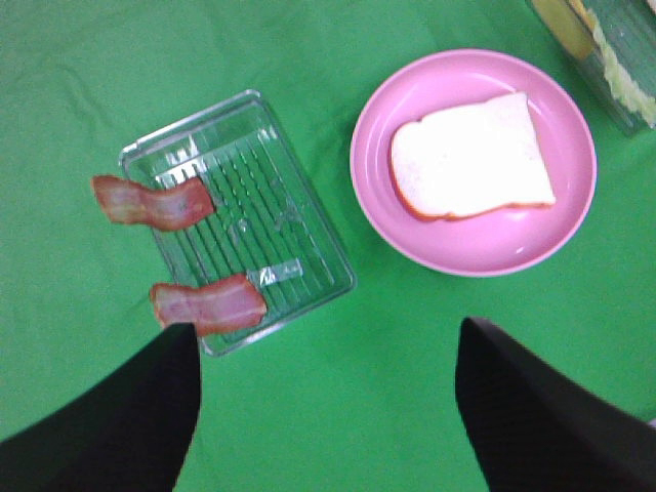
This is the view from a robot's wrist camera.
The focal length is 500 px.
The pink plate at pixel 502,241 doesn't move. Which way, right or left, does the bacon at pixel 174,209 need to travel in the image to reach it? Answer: right
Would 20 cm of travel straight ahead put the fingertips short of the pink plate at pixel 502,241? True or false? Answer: True
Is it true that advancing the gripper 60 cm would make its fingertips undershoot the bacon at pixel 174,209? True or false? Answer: False
